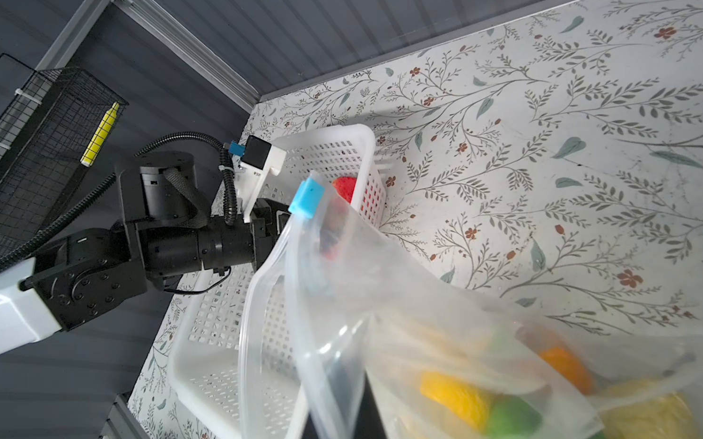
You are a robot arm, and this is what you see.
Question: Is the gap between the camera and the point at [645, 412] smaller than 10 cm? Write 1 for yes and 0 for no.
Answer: 0

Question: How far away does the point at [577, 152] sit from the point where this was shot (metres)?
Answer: 0.333

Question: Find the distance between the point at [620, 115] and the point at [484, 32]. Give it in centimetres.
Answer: 23.0

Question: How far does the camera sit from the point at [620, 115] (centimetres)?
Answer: 32.2

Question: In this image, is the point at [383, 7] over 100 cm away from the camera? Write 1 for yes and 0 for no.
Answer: 0

